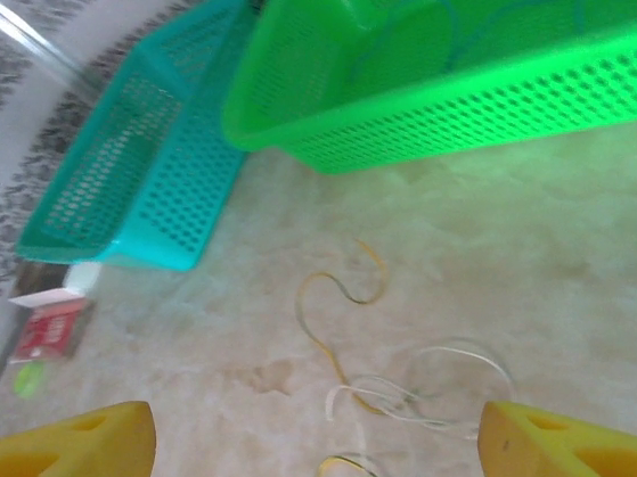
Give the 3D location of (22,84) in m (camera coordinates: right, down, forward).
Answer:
(-0.493, -0.256, 0.744)

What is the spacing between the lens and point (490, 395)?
24.4 centimetres

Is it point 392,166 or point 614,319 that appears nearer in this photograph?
point 614,319

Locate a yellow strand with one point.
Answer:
[344,290]

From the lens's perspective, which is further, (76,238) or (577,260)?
(76,238)

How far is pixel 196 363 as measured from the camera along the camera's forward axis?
39.7 cm

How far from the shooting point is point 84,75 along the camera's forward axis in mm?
800

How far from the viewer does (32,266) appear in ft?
2.133

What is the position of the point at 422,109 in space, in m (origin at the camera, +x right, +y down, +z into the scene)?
(0.064, -0.080, 0.281)

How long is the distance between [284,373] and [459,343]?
0.135m

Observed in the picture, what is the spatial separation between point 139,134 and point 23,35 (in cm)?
31.0

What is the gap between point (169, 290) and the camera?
48.0cm

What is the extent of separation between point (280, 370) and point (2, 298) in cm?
58.9

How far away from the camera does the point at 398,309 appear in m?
0.306

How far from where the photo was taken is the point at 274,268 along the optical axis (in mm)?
400

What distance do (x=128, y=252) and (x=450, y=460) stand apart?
308mm

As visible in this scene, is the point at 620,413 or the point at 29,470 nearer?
the point at 29,470

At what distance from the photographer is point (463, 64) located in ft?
1.247
